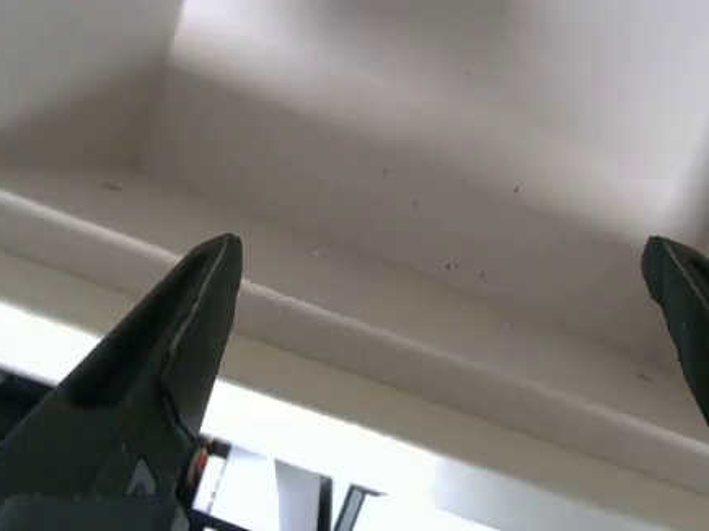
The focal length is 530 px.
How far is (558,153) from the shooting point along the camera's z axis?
0.292 metres

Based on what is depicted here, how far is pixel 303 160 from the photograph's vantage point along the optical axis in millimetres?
309

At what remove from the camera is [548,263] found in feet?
1.001

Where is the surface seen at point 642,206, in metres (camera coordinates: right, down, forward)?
(0.167, -0.034, 0.292)

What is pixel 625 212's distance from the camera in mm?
294

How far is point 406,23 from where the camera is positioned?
28.8cm

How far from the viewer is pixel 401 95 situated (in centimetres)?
29.6

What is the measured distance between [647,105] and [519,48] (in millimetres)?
79

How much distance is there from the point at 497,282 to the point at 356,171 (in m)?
0.106

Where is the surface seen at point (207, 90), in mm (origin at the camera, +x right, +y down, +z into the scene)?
(-81, -99, 307)

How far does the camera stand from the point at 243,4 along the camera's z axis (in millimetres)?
300

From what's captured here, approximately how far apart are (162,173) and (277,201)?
0.218 ft

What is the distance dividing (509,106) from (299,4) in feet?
0.424

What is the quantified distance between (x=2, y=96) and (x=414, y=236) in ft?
0.657

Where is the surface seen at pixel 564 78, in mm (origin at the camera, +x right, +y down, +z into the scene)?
(117, -104, 284)

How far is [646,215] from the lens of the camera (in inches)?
11.52

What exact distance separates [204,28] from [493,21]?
0.522 feet

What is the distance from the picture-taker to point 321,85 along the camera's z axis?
300mm

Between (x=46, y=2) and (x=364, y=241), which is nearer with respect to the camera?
(x=46, y=2)
